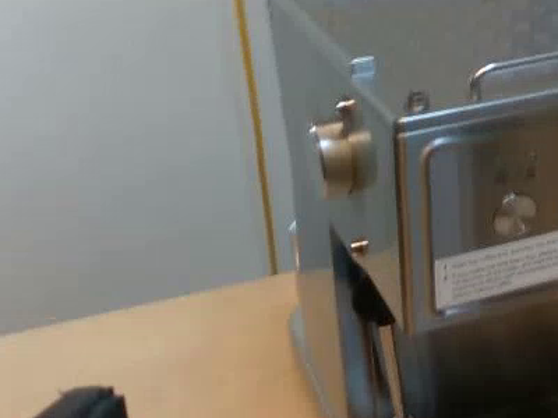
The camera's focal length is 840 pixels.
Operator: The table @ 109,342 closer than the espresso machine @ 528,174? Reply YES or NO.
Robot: NO
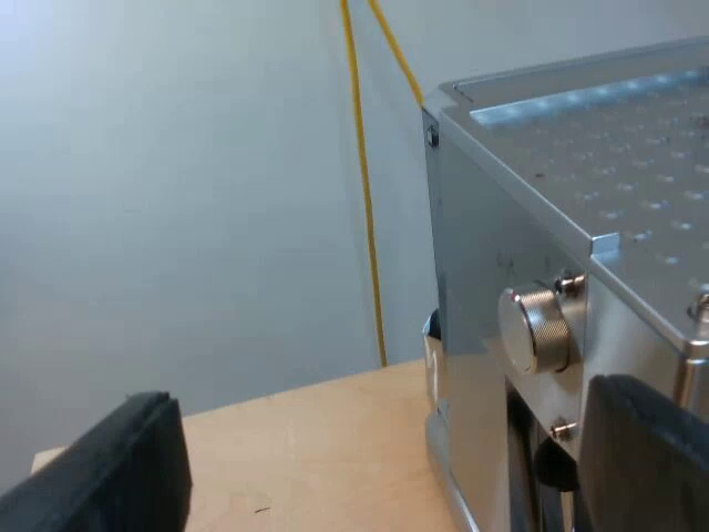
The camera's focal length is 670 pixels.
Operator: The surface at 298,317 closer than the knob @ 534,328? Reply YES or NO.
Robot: NO
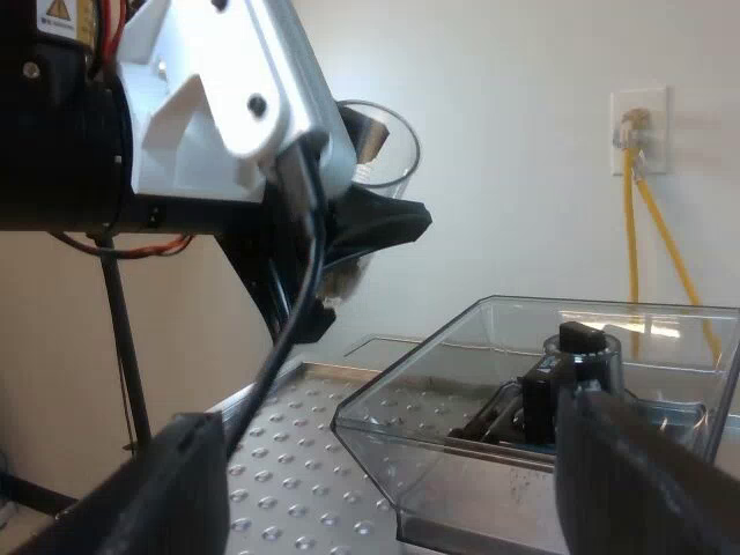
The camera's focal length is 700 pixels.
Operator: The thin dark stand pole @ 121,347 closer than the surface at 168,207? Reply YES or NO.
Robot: NO
